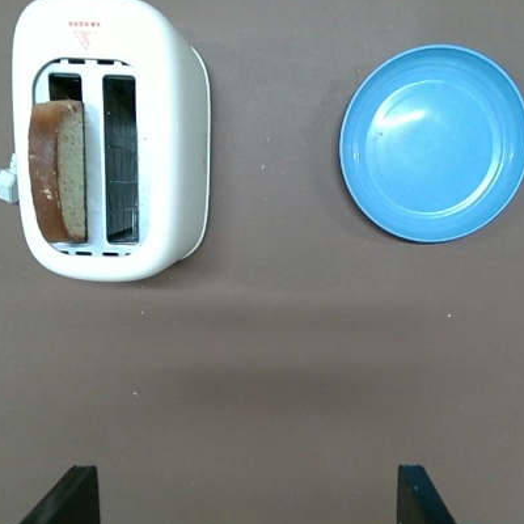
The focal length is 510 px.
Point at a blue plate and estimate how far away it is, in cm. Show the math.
Location: (436, 129)
Endpoints: (435, 46), (435, 241)
Apparent span = 241 − 46 = 195 px
Real span ≈ 19.8 cm
Distance from the camera = focal length × real span ÷ apparent span = 510 × 19.8 ÷ 195 = 51.8 cm
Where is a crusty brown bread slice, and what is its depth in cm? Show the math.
Location: (58, 129)
Endpoints: (55, 101), (58, 241)
Apparent span = √((58 − 55)² + (241 − 101)²) = 140 px
Real span ≈ 9.8 cm
Distance from the camera = focal length × real span ÷ apparent span = 510 × 9.8 ÷ 140 = 35.7 cm
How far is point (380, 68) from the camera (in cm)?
50.2
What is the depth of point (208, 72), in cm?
53.2
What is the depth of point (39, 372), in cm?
60.0
